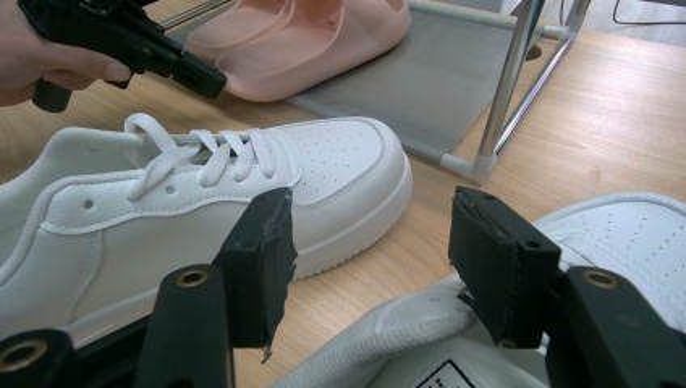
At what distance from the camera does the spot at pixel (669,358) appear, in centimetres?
approx. 5.0 centimetres
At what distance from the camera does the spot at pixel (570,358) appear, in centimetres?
approx. 6.6 centimetres
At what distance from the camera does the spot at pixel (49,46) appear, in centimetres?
approx. 24.9 centimetres
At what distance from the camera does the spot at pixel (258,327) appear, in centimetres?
approx. 7.3 centimetres
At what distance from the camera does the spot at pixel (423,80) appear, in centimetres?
approx. 35.7 centimetres
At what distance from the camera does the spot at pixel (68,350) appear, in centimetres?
approx. 5.4 centimetres
